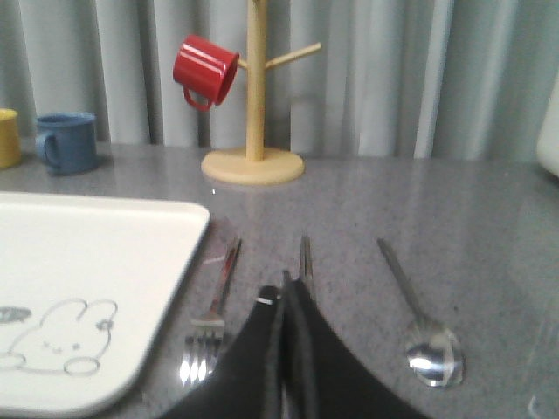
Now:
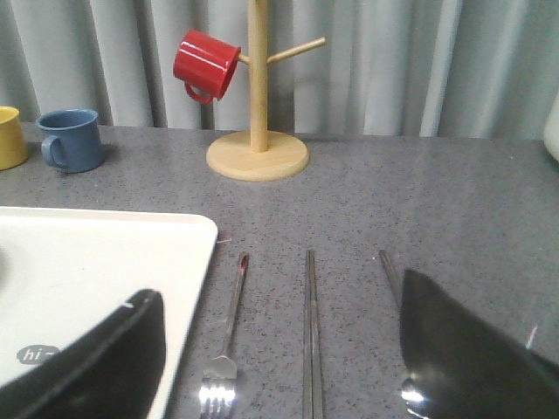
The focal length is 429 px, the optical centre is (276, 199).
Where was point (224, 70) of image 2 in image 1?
[222, 74]
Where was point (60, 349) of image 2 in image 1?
[33, 312]
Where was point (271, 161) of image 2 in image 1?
[266, 167]
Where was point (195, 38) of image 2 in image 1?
[195, 43]
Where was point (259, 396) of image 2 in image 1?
hidden
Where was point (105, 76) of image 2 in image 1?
[106, 93]
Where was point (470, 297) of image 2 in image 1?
[474, 278]
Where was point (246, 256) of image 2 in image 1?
[239, 240]
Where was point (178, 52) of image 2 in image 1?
[178, 56]
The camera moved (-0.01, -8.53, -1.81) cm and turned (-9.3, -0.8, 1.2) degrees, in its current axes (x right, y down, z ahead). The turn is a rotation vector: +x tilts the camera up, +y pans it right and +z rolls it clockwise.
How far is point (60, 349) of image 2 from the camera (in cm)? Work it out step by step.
Match in image 1: (33, 312)
Lens distortion: small
Without the rotation = (33, 312) rotated by (9.3, 0.8, -1.2) degrees = (49, 244)
Shift in y = 244 - 349 = -105 px
Pixels from centre = 244 - 199 = 45 px
Depth = (focal length · move down - pixels from centre · move ahead) / shift = (429 · (-8.53) - 45 · (-1.81)) / (-105) = (-3659.37 - (-81.45)) / (-105) = -3577.92 / (-105) = 34.1 cm
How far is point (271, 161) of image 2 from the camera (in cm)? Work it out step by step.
Match in image 1: (266, 167)
Lens distortion: small
Without the rotation = (266, 167) rotated by (9.3, 0.8, -1.2) degrees = (270, 96)
Shift in y = 96 - 161 = -65 px
Pixels from centre = 96 - 199 = -103 px
Depth = (focal length · move down - pixels from centre · move ahead) / shift = (429 · (-8.53) - (-103) · (-1.81)) / (-65) = (-3659.37 - 186.43) / (-65) = -3845.8 / (-65) = 59.2 cm
